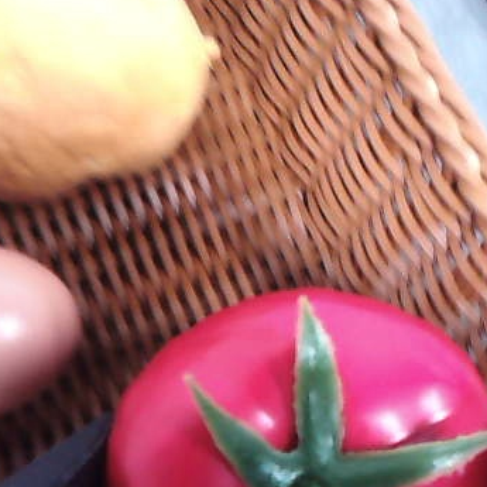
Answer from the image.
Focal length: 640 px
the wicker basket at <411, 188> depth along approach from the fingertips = 5.5 cm.
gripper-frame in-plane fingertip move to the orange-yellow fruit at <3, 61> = 6.8 cm to the left and 6.5 cm up.
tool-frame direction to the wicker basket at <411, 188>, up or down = Up.
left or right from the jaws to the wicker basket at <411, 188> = Right.
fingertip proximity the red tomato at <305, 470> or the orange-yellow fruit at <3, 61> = The red tomato.
